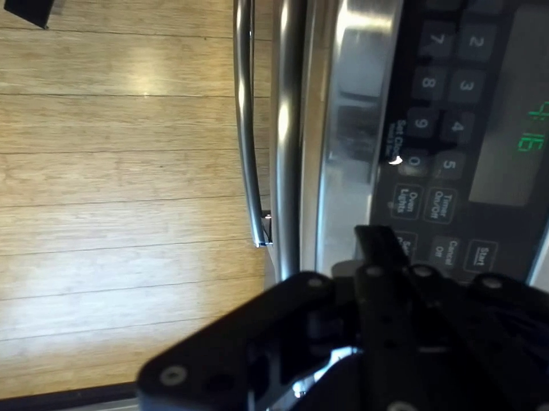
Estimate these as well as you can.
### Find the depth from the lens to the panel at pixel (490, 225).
Depth: 8.4 in.

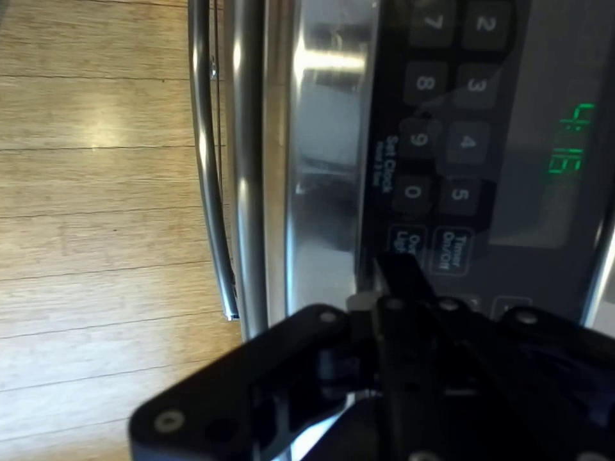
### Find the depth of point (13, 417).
Depth: 44.2 in.

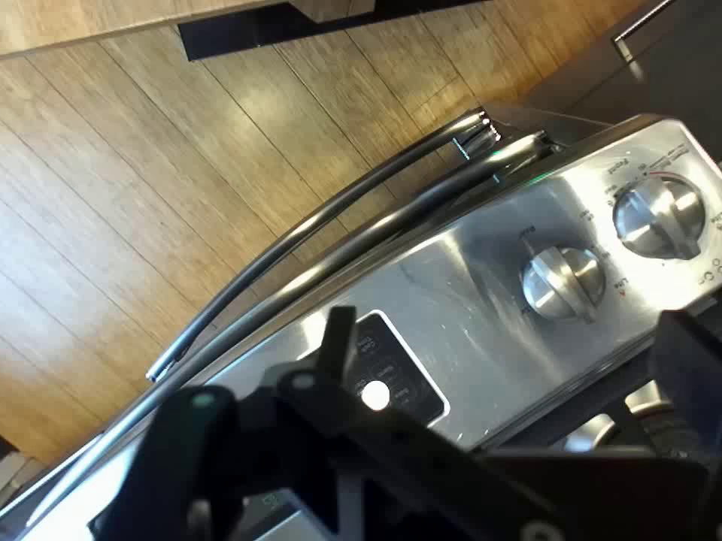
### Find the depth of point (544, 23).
Depth: 44.3 in.

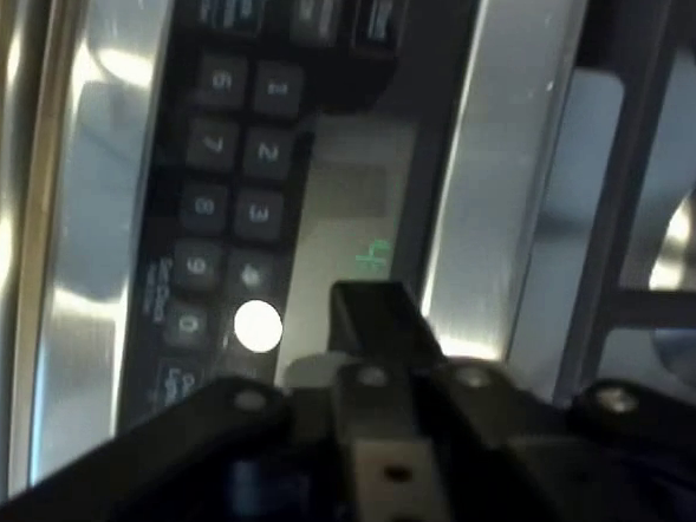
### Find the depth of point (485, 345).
Depth: 11.1 in.

